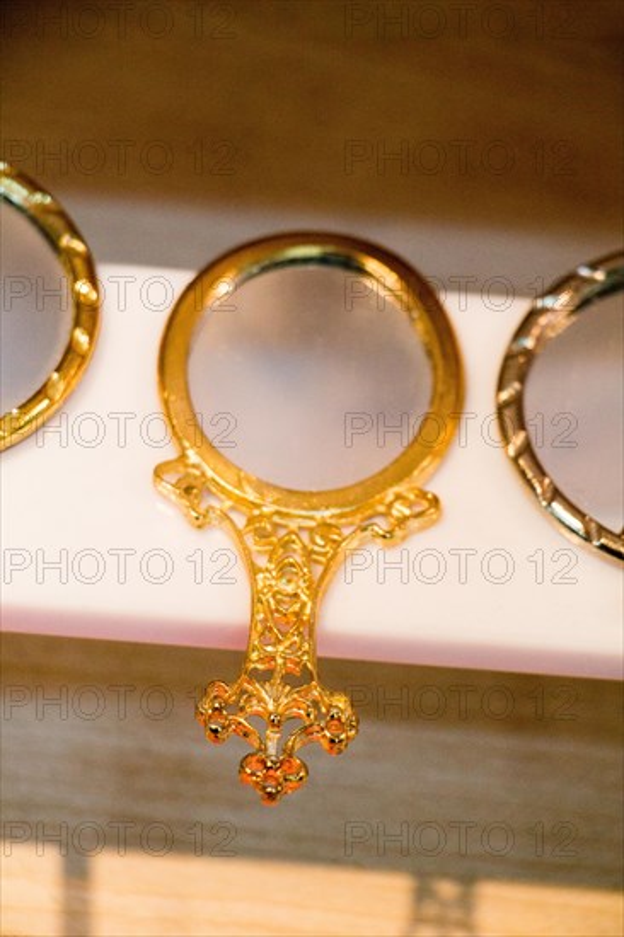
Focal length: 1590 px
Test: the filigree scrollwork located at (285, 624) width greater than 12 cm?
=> no
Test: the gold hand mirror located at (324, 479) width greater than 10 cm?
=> no
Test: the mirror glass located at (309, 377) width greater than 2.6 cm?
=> yes
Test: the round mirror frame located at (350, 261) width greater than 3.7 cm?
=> yes
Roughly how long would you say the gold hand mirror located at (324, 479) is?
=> It's 11.9 cm long.
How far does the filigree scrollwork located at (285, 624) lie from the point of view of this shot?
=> The camera is 31.1 cm from the filigree scrollwork located at (285, 624).
